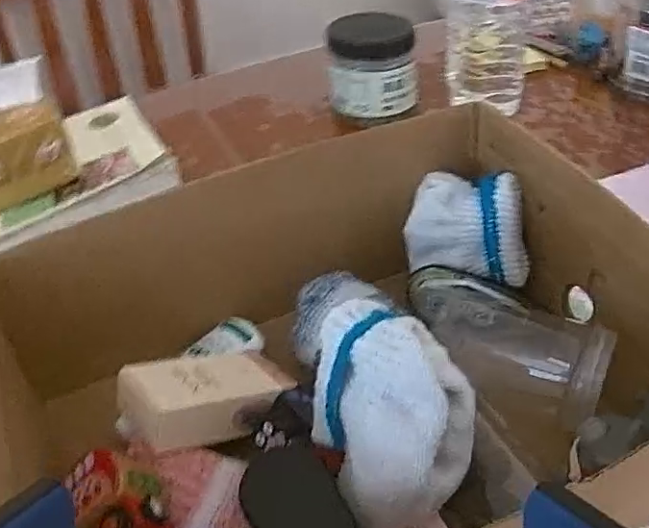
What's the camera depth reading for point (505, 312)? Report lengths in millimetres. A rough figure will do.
360

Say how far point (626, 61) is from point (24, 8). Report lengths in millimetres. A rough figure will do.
977

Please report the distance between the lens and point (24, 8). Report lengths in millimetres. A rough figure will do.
1106

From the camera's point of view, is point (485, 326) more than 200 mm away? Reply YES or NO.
YES

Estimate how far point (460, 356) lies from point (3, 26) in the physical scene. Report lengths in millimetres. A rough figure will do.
1066

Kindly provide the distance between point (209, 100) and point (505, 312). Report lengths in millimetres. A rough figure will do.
385

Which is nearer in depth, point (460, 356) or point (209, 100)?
point (460, 356)

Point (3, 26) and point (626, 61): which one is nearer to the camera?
point (626, 61)

